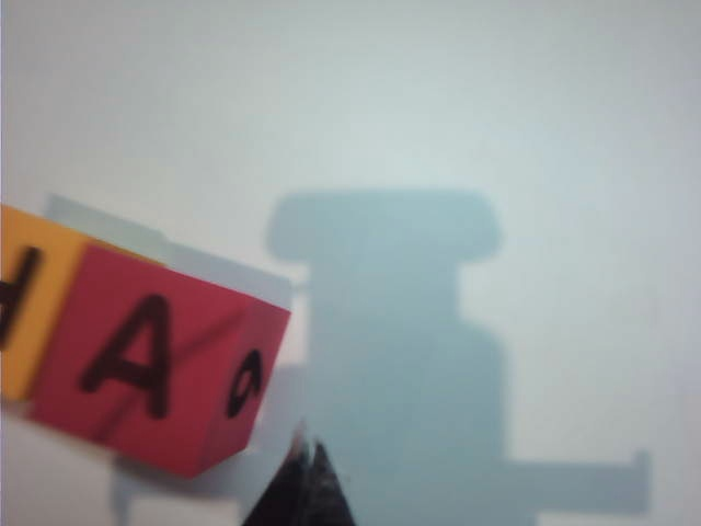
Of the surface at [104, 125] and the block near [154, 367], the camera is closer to the block near [154, 367].
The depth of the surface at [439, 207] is 18.5 cm.
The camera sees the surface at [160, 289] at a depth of 13.9 cm.
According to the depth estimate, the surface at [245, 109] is 19.7 cm from the camera.
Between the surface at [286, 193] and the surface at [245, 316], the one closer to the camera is the surface at [245, 316].
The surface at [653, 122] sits 18.2 cm from the camera.
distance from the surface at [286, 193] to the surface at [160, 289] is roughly 6.8 cm
